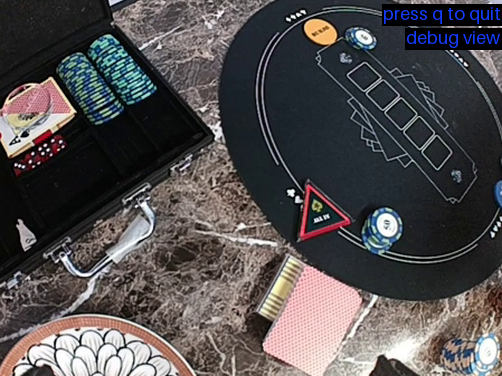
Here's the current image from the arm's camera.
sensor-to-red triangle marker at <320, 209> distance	16 in.
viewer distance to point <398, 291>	16 in.
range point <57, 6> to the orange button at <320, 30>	14 in.
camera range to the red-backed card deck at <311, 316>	13 in.
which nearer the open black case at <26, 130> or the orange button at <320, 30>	The open black case.
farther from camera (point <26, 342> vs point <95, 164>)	Point <95, 164>.
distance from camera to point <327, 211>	16 in.
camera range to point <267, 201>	16 in.
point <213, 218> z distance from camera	15 in.
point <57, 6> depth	14 in.
